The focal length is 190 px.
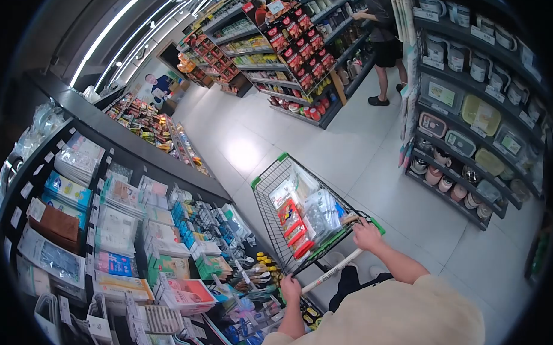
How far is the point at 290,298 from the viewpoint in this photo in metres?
0.608

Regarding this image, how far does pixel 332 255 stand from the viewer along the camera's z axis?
4.649 feet

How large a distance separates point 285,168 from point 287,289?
863 mm

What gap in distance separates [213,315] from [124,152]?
4.833ft

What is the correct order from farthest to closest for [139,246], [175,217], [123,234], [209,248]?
[175,217], [209,248], [139,246], [123,234]

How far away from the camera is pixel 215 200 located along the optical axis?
2030 millimetres

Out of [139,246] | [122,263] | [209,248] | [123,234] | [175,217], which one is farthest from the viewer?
[175,217]

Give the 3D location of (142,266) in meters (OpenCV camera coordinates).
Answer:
(-0.813, 0.576, 0.788)

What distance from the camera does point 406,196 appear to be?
1.280 meters

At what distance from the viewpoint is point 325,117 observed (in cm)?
196.7

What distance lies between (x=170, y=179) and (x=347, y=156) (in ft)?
6.122

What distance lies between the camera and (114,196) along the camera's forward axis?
78.6cm

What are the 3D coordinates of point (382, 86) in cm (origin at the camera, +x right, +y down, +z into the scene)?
(111.9, -90.1, 155.7)

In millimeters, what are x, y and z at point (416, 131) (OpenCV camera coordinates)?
(874, -253, 889)

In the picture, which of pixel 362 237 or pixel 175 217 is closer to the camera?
pixel 362 237

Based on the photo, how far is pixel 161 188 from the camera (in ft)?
4.759

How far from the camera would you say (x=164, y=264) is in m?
0.821

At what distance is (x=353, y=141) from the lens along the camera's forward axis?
1845mm

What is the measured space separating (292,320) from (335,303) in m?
0.313

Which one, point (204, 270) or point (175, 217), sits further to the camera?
point (175, 217)

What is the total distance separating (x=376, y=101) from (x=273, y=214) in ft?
5.597

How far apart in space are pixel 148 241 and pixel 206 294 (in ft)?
1.534

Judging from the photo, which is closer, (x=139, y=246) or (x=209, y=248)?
(x=139, y=246)
